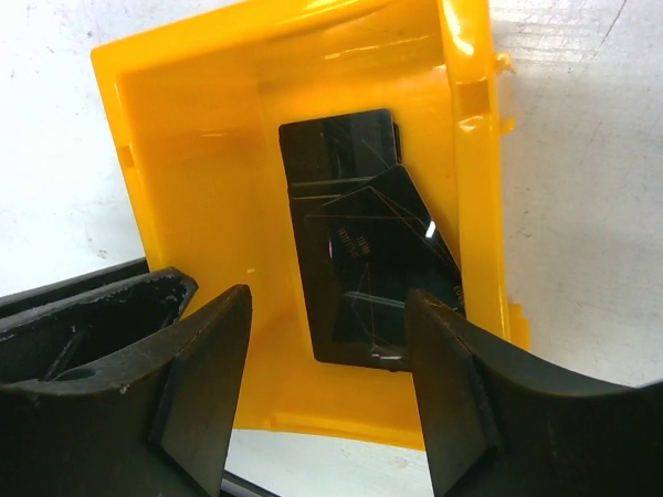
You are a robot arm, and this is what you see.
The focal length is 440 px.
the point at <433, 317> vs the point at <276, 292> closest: The point at <433, 317>
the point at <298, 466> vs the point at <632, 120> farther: The point at <298, 466>
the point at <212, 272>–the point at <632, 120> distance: 16 cm
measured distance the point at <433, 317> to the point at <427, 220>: 7 cm
